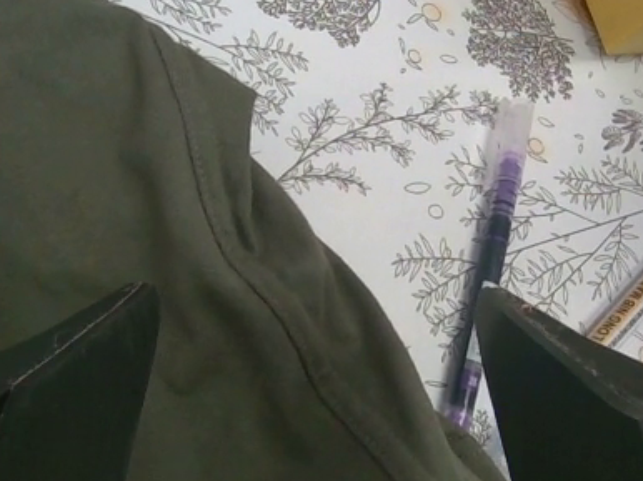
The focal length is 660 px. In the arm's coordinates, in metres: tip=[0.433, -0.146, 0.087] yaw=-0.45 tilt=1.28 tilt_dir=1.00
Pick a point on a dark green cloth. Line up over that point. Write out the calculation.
Dark green cloth: pixel (22, 153)
Going straight down, the gripper lands at: (283, 322)
Error right in the image: about -0.070 m
Error up in the image: about 0.041 m
Image right, in the arm's axes = (cos(yaw), sin(yaw)) = (cos(-0.45), sin(-0.45)) = (0.900, -0.435)
Image up, in the arm's axes = (-sin(yaw), cos(yaw)) = (0.435, 0.900)
Move = error right * image right + error up * image up = -0.070 * (0.900, -0.435) + 0.041 * (0.435, 0.900) = (-0.045, 0.067) m
Goal = tip + move = (0.433, -0.146) + (-0.045, 0.067) = (0.388, -0.079) m
Distance to move = sqrt((-0.045)^2 + 0.067^2) = 0.081 m
Lined up before moving (within 0.02 m)? 0.081 >= 0.02, so no
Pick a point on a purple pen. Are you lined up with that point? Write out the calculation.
Purple pen: pixel (513, 115)
Going straight down, the gripper lands at: (283, 322)
Error right in the image: about 0.108 m
Error up in the image: about 0.103 m
Image right, in the arm's axes = (cos(yaw), sin(yaw)) = (cos(-0.45), sin(-0.45)) = (0.900, -0.435)
Image up, in the arm's axes = (-sin(yaw), cos(yaw)) = (0.435, 0.900)
Move = error right * image right + error up * image up = 0.108 * (0.900, -0.435) + 0.103 * (0.435, 0.900) = (0.142, 0.046) m
Goal = tip + move = (0.433, -0.146) + (0.142, 0.046) = (0.575, -0.100) m
Distance to move = sqrt(0.142^2 + 0.046^2) = 0.149 m
Lined up (within 0.02 m)? 0.149 >= 0.02, so no
